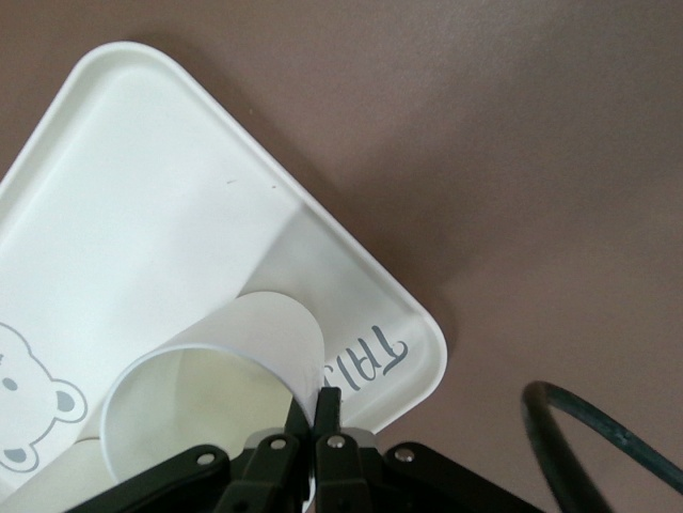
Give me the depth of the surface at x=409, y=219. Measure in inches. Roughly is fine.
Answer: Roughly 8 inches
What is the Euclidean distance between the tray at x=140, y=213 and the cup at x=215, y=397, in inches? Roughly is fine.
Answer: Roughly 4 inches
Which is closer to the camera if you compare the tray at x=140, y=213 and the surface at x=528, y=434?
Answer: The surface at x=528, y=434
